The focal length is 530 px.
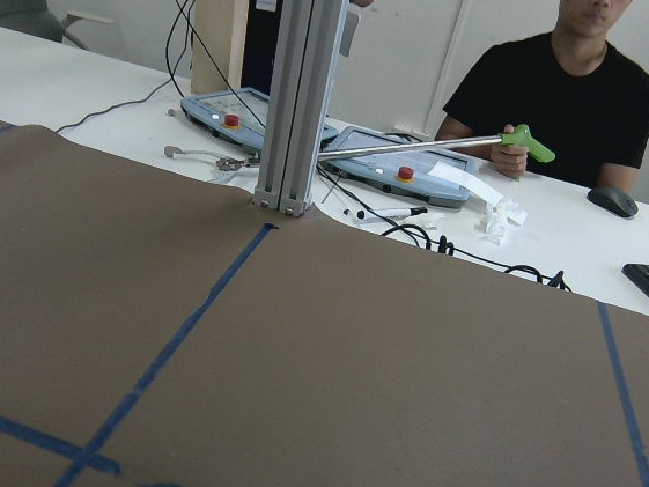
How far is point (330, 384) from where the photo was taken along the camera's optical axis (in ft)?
1.454

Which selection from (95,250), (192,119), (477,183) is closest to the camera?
(95,250)

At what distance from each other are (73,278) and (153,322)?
95 millimetres

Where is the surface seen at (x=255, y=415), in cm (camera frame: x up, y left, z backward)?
(-13.0, 5.2, -40.3)

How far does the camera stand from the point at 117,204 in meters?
0.618

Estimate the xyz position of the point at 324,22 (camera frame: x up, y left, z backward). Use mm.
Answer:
(221, 0, -538)

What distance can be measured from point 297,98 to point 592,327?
409 millimetres

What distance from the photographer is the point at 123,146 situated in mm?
988

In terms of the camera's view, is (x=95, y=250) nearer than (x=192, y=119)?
Yes

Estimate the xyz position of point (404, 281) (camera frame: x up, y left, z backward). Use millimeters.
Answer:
(-42, -89, -593)

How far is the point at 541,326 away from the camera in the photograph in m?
0.569

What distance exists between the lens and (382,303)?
55.1 centimetres

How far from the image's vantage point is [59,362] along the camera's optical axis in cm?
41.2

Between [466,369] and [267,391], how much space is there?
188 mm

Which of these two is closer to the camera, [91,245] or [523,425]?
[523,425]

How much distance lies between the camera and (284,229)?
0.635m

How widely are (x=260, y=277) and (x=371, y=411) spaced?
0.621 feet

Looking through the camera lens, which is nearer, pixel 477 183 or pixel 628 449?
pixel 628 449

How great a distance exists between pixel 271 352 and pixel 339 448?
10.7 cm

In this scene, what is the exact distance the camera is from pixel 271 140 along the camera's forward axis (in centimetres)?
61.4

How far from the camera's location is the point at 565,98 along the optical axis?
130.5 cm

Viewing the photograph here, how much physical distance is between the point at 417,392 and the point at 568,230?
0.703m

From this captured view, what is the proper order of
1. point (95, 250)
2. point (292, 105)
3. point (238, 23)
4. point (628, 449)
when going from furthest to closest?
point (238, 23) → point (292, 105) → point (95, 250) → point (628, 449)
